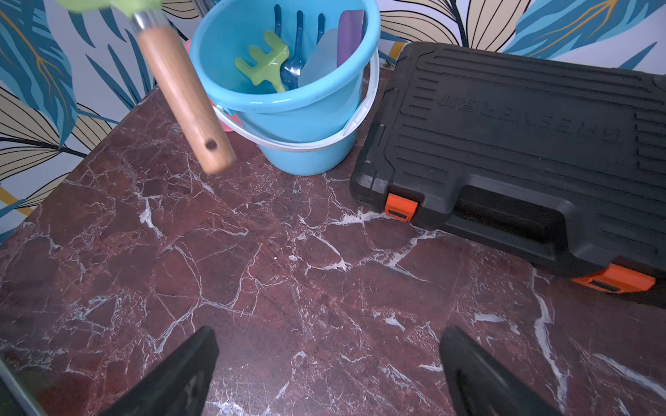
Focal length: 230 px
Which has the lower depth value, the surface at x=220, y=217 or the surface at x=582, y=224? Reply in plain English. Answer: Of the two, the surface at x=220, y=217 and the surface at x=582, y=224, the one nearest the camera is the surface at x=582, y=224.
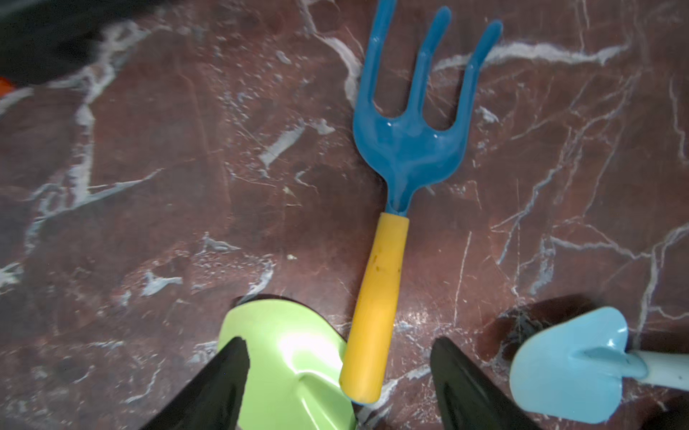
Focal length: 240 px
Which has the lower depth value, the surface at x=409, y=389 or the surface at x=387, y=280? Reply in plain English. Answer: Of the two, the surface at x=409, y=389 and the surface at x=387, y=280, the one nearest the camera is the surface at x=387, y=280.
